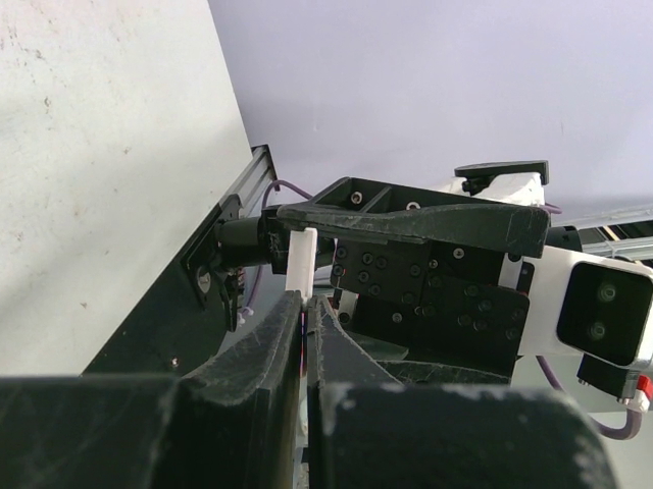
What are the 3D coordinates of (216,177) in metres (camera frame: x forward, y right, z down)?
(0.592, -0.147, -0.090)

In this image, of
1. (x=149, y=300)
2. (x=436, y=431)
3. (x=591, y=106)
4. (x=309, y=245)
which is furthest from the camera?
(x=591, y=106)

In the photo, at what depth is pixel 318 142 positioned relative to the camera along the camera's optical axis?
80.1cm

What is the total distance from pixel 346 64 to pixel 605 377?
2.122 feet

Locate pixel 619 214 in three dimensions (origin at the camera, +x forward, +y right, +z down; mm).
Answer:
(822, 546, -56)

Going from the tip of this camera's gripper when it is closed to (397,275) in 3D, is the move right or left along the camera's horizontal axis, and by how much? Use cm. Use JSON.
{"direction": "right", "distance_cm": 4.4}

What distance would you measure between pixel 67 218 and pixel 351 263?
8.80 inches

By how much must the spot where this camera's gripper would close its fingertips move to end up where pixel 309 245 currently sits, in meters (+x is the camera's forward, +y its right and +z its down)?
(0.003, 0.001, -0.019)

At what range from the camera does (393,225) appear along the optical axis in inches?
7.18

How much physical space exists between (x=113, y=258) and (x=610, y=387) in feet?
1.160

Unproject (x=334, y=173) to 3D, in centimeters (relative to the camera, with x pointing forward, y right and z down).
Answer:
(83.4, 1.5, -13.3)

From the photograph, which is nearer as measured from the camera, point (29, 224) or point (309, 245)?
point (309, 245)

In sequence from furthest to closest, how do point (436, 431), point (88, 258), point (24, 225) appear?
point (88, 258)
point (24, 225)
point (436, 431)

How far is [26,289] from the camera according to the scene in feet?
0.915

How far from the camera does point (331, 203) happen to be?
215mm

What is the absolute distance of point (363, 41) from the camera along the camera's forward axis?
27.89 inches

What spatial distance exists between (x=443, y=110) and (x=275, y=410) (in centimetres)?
75.3

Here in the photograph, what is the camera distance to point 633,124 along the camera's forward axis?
749mm

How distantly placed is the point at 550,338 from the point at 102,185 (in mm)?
346

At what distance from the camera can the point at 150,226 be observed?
42.7 cm

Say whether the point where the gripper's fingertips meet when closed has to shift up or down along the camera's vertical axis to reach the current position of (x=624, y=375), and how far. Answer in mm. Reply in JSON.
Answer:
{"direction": "down", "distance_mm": 38}

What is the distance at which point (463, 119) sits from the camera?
2.494 ft

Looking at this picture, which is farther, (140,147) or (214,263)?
(214,263)

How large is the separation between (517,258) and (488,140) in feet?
2.026

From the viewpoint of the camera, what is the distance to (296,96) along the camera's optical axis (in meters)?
0.761

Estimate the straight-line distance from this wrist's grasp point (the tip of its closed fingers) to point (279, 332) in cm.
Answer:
4.6

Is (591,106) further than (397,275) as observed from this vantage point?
Yes
